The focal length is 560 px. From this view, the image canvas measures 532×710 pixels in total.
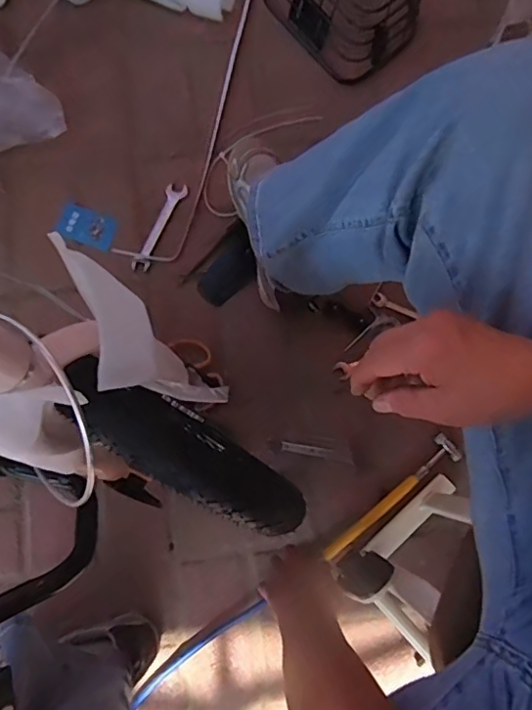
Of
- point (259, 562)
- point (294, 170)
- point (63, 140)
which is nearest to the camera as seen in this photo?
point (294, 170)

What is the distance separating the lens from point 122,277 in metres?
0.809

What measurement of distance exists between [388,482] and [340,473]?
0.069 m

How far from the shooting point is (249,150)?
2.416 feet

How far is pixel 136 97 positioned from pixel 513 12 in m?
0.629

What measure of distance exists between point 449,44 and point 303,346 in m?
0.599

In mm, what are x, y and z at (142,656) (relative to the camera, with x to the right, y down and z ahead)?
(-150, 364, 664)

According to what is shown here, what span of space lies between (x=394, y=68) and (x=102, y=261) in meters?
0.586

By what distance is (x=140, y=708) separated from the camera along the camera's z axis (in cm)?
71.3

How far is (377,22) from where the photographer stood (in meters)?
0.850

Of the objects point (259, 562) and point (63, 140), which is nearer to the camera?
point (259, 562)

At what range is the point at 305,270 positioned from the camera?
0.649m

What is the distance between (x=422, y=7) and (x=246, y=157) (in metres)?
0.470

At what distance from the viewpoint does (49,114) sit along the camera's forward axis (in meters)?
0.816

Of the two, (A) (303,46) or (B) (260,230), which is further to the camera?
(A) (303,46)

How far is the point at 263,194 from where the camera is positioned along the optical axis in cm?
64.6

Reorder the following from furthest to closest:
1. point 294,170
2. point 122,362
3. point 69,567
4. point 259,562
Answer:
point 259,562
point 294,170
point 69,567
point 122,362

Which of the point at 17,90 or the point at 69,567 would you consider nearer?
the point at 69,567

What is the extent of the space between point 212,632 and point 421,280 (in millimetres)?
565

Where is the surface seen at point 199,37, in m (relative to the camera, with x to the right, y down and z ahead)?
(-0.109, -0.512, 0.895)

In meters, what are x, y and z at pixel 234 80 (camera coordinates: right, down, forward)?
(-0.052, -0.444, 0.898)

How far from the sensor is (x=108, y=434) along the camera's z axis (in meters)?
0.449

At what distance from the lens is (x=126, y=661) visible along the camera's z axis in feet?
2.066
